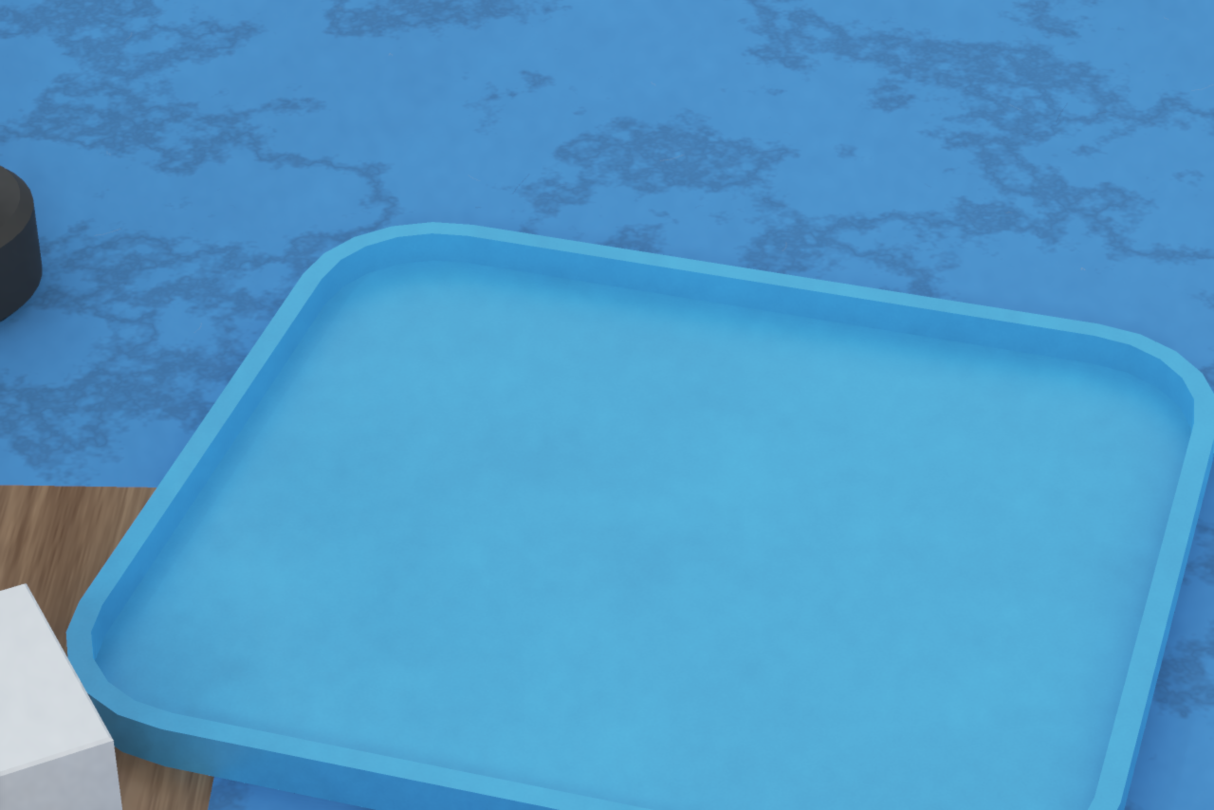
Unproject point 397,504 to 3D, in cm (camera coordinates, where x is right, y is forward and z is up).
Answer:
(-6.5, 101.3, -3.1)

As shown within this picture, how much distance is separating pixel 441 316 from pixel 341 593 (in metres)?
0.149

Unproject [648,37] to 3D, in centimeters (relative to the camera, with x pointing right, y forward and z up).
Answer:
(1.6, 125.6, 14.2)

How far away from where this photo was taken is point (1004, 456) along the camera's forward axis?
1.030 metres

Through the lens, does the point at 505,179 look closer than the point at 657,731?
No

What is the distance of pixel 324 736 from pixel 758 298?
25.1 cm

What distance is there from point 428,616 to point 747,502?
11.1 cm

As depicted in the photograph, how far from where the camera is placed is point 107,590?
0.962 metres

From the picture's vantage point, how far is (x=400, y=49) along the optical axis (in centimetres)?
125.0

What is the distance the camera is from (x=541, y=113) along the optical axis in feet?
3.972

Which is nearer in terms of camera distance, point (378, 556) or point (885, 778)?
point (885, 778)

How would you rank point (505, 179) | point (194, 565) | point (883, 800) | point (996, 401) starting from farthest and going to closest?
point (505, 179)
point (996, 401)
point (194, 565)
point (883, 800)

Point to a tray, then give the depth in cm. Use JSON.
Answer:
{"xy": [655, 543], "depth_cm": 99.6}

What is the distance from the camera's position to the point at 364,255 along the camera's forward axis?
3.653ft

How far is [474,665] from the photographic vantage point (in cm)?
95.0

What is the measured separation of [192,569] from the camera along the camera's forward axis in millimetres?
987

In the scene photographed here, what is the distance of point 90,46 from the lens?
1.254 meters

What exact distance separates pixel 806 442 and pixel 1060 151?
20.8cm
